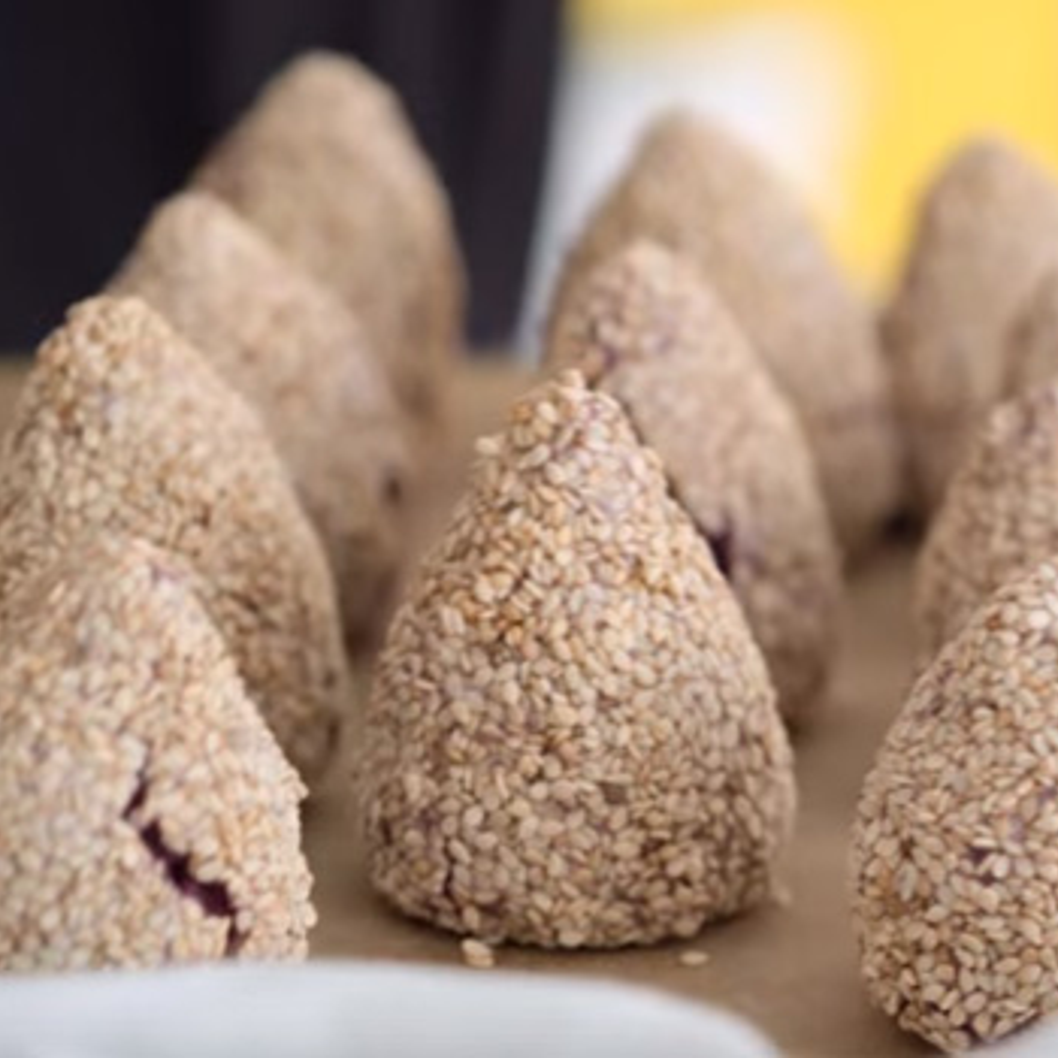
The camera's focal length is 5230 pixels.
Measure the width of the cone-shaped food item seen at (x=569, y=702) from the image.
a: 45 mm
b: 5 mm
c: 22 mm
d: 11 mm
-> a
What is the length of the cone-shaped food item seen at (x=569, y=702) at its widest or tallest, whichever is longer?
a: 64 mm
b: 33 mm
-> a
Give me the range from the camera to the cone-shaped food item seen at (x=569, y=702).
a: 258 mm
b: 589 mm
c: 390 mm
d: 891 mm
-> b
